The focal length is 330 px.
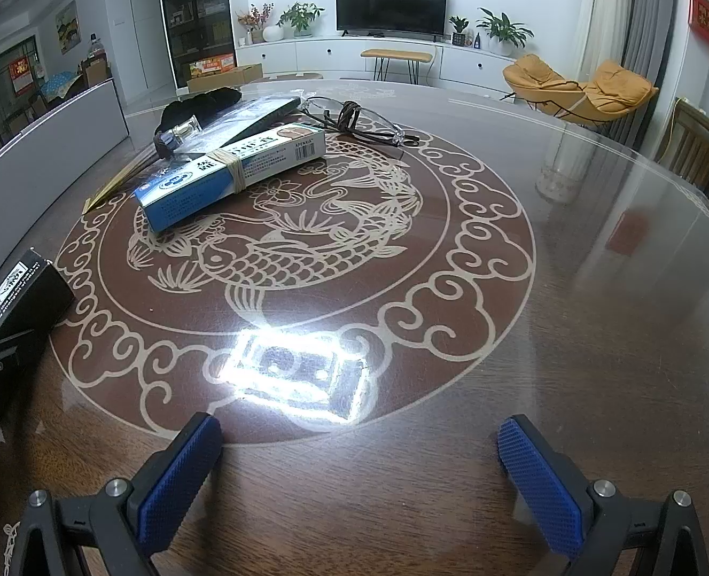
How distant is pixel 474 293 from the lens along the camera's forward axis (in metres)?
0.15

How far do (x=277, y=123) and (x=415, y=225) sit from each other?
222 millimetres

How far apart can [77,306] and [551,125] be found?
54.9 centimetres

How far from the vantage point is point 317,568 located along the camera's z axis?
0.08 meters

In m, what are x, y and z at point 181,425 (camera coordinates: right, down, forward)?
(-0.070, 0.053, 0.111)

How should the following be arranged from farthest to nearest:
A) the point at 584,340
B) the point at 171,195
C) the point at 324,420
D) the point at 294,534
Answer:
the point at 171,195 > the point at 584,340 > the point at 324,420 > the point at 294,534

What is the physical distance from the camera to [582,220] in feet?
0.67

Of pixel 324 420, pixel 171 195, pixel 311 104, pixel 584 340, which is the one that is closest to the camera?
pixel 324 420

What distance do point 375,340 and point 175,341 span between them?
0.09m

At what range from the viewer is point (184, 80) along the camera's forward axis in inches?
99.50

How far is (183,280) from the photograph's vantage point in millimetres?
164

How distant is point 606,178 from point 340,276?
31.8 centimetres

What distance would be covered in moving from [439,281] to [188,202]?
6.38 inches

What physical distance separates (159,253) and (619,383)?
0.27 meters

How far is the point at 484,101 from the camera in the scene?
40.2 centimetres

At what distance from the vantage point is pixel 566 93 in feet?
4.03

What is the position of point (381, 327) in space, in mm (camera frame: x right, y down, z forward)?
(12, 17, 142)

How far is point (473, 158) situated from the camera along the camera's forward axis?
25.7 centimetres

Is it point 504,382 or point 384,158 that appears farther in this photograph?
point 384,158

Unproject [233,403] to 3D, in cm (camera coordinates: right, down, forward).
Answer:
(-4.8, 4.5, 11.8)

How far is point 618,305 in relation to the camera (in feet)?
0.49

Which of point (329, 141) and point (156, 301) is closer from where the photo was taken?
point (156, 301)

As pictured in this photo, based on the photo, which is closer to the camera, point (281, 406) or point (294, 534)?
point (294, 534)
